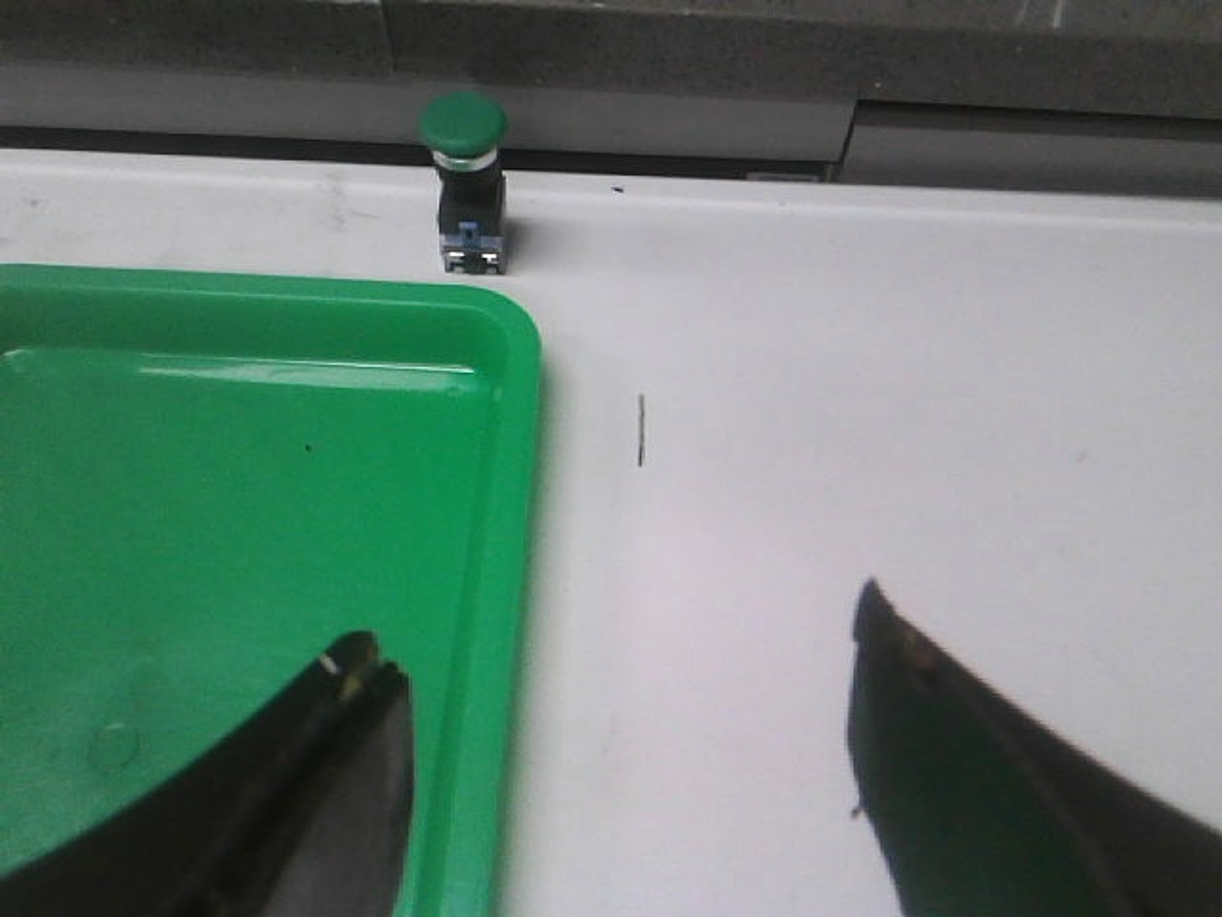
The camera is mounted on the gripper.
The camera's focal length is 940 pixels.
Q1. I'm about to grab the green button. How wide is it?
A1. 35 mm.

